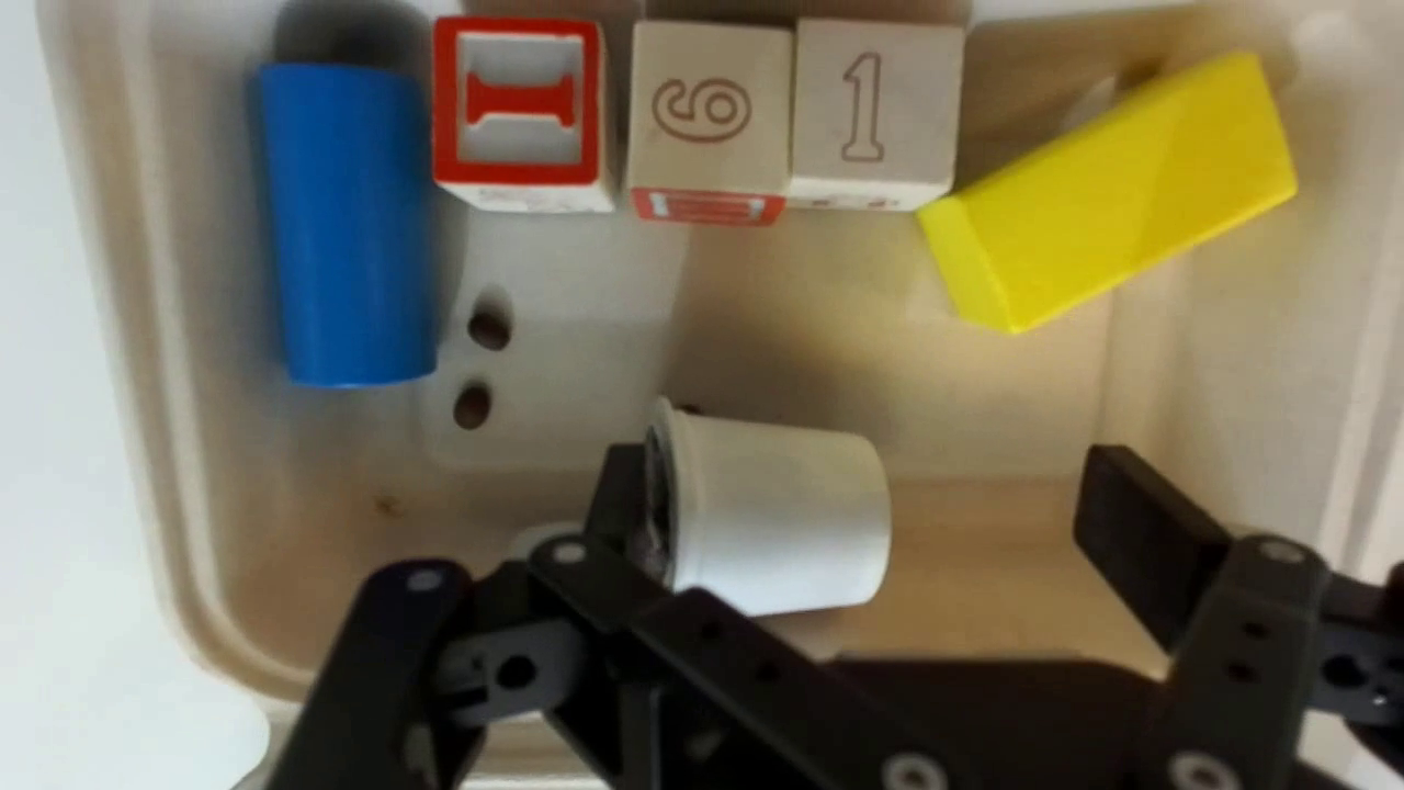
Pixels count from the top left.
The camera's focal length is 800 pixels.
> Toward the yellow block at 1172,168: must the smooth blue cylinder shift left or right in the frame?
right
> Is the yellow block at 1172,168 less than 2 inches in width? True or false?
true
